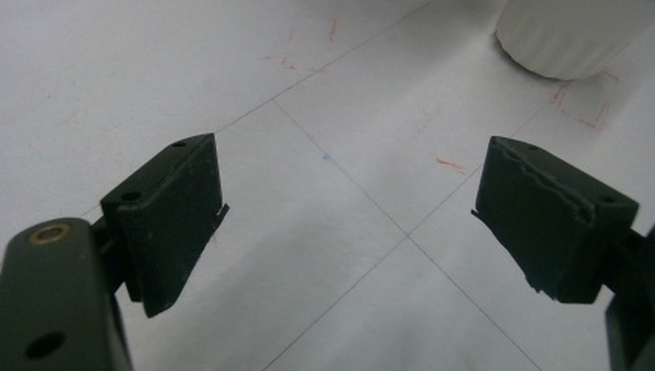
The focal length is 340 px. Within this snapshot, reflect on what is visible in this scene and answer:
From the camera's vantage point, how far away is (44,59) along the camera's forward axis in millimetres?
172

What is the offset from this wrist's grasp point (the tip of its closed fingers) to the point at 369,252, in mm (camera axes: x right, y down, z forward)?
(13, 32, 29)

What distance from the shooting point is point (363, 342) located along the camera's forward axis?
0.12 metres

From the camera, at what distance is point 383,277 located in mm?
133

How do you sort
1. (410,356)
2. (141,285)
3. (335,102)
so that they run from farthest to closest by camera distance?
(335,102) > (410,356) > (141,285)

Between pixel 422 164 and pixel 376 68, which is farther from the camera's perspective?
pixel 376 68

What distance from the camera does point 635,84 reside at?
184 mm

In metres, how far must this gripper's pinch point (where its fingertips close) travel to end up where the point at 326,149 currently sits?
0.05

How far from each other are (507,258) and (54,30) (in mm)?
255

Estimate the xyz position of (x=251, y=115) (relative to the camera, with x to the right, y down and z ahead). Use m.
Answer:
(-0.037, -0.034, 0.164)

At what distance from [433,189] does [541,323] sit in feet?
0.22

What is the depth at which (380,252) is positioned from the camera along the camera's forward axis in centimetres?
13.7

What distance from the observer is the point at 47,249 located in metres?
0.06

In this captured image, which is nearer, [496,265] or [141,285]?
[141,285]

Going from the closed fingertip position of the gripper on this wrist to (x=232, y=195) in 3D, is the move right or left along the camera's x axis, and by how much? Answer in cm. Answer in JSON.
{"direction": "left", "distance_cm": 4.6}

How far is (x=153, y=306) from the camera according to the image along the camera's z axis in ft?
0.24

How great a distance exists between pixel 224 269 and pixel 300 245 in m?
0.03

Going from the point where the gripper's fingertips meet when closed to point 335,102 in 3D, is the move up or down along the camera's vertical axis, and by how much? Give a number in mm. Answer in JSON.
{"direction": "up", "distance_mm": 37}

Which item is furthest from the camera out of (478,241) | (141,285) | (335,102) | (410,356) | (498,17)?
(498,17)

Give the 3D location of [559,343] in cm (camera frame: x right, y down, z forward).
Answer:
(8.7, 6.0, 12.5)

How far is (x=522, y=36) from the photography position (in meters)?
0.17

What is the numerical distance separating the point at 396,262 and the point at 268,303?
53mm

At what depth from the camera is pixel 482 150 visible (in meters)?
0.16

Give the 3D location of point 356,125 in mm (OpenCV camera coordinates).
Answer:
(14, -29, 164)

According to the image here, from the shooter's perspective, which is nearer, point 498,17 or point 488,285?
point 488,285

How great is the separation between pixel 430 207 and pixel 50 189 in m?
0.16

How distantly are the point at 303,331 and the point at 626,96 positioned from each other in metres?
0.21
